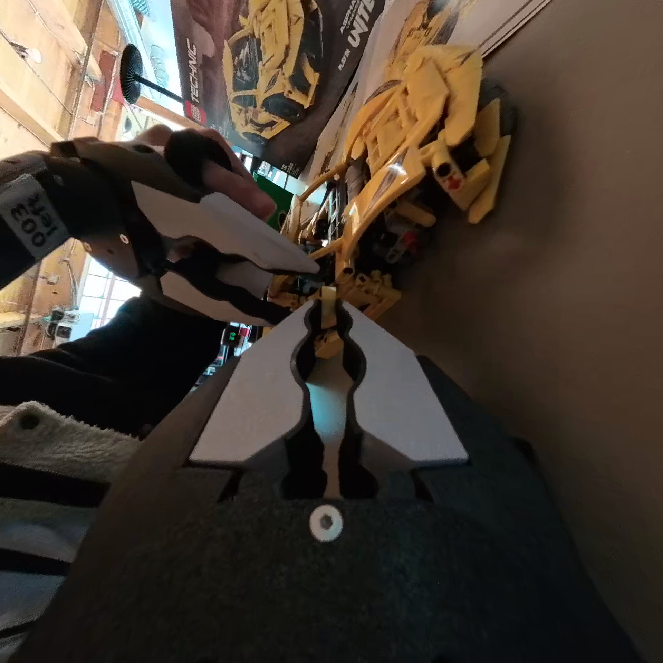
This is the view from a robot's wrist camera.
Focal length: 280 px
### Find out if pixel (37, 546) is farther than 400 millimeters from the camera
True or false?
false

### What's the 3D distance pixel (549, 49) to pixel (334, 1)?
375 millimeters

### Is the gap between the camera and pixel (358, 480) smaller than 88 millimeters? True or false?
false

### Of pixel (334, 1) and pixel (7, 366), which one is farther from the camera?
pixel (334, 1)

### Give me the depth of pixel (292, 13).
363 millimeters

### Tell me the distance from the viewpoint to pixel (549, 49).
117 millimeters

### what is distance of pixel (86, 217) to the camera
162 millimeters

